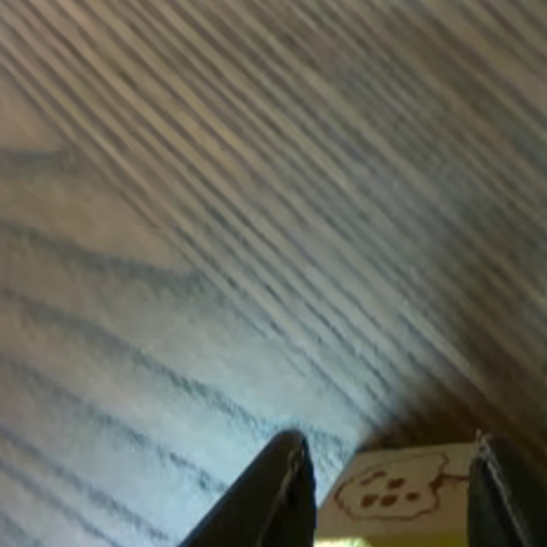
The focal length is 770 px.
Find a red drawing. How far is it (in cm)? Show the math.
Location: (390, 493)
Edge pixels: (344, 510), (447, 472)
Apparent size = √((447 − 344)² + (510 − 472)²) = 110 px
True size ≈ 1.7 cm
Depth = focal length × true size ÷ apparent size = 770 × 1.7 ÷ 110 = 11.9 cm
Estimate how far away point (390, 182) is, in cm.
12.8
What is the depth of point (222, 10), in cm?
13.2
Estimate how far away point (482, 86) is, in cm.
12.4
